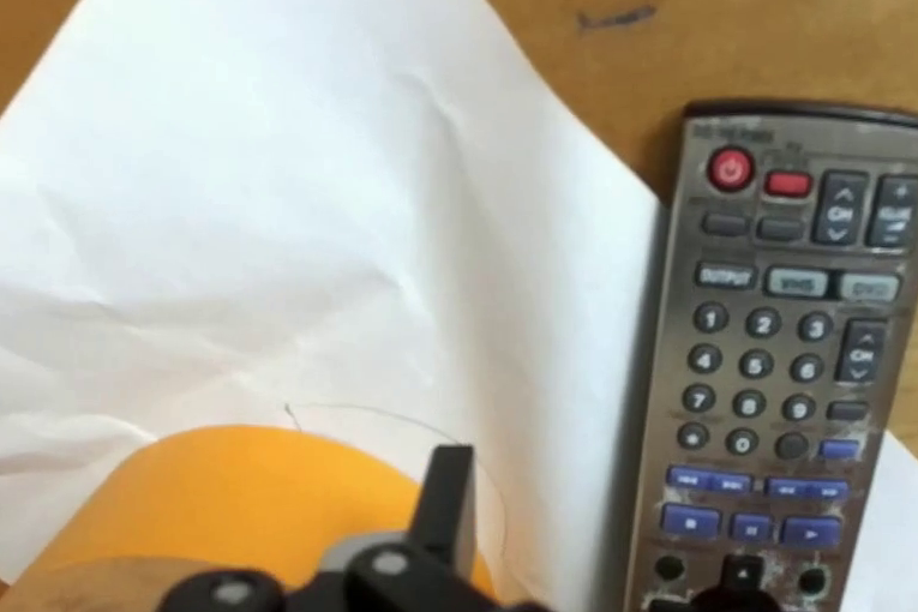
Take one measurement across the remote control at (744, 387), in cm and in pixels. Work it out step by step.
Real size ~ 5.0 cm
Endpoints: (651, 375), (889, 408)
Size in pixels = sqrt((889 - 651)**2 + (408 - 375)**2) = 240 px
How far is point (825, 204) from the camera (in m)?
0.17
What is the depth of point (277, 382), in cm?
21.0
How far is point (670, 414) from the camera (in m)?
0.19
